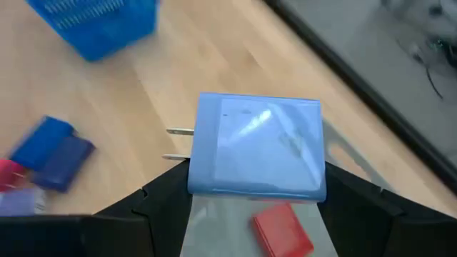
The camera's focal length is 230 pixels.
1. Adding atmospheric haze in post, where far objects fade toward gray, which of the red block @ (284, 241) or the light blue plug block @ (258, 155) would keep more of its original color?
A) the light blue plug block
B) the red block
A) the light blue plug block
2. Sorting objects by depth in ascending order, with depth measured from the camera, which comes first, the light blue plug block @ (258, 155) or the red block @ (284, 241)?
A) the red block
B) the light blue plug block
B) the light blue plug block
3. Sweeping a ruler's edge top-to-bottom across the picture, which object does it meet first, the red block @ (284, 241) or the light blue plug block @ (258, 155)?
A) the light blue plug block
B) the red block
A) the light blue plug block
